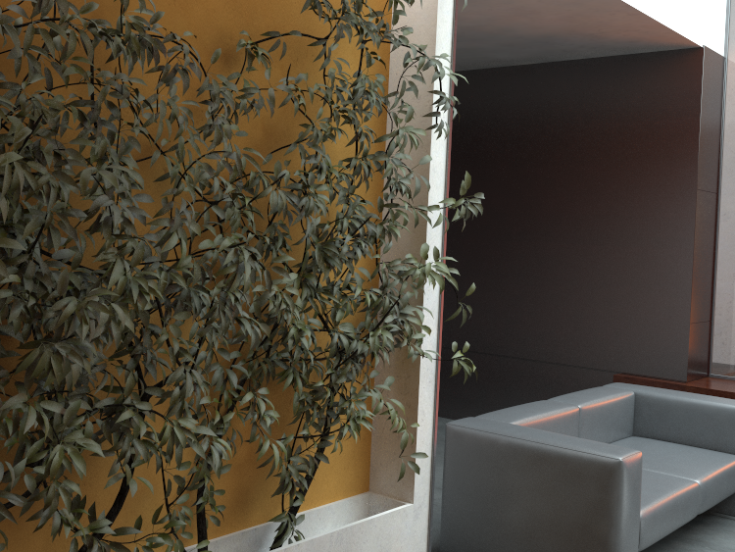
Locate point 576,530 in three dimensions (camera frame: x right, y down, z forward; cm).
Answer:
(90, 109, 375)

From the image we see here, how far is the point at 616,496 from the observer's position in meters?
3.66

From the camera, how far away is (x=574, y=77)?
672cm

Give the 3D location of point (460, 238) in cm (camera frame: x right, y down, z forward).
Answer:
(79, -32, 743)

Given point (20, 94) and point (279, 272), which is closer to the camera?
point (20, 94)

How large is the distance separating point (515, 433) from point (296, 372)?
1273 millimetres

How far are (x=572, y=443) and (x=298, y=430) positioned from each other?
4.24 feet

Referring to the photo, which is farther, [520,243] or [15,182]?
[520,243]

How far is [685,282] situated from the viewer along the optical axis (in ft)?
20.3

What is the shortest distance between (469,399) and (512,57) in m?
2.85

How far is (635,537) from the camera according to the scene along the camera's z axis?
12.3ft

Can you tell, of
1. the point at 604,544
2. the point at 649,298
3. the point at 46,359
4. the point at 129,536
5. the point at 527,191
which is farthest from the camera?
the point at 527,191

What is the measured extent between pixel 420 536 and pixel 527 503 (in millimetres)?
504

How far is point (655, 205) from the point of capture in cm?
632

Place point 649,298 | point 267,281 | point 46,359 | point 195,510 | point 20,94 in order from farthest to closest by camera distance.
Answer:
point 649,298, point 195,510, point 267,281, point 20,94, point 46,359

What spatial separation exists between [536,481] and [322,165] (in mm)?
1742

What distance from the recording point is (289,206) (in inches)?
135

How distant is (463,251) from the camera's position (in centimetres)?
741

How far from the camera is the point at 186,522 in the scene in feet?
10.3

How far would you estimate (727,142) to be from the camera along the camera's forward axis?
6.44m

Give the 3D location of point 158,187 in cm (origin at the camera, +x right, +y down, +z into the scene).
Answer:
(-71, -30, 295)

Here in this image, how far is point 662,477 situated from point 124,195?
3.14m
